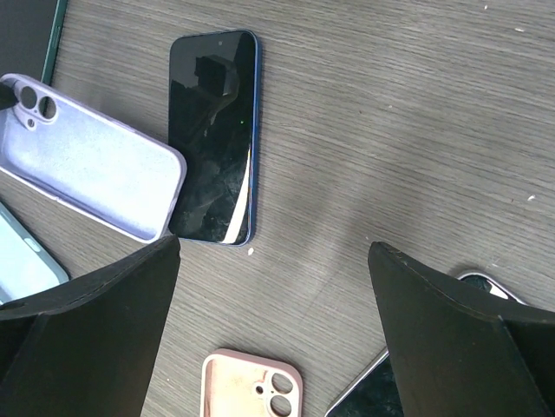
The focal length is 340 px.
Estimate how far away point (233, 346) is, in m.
0.25
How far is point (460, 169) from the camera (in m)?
0.19
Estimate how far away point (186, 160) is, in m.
0.25
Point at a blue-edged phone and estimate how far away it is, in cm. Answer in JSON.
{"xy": [212, 140], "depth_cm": 24.0}
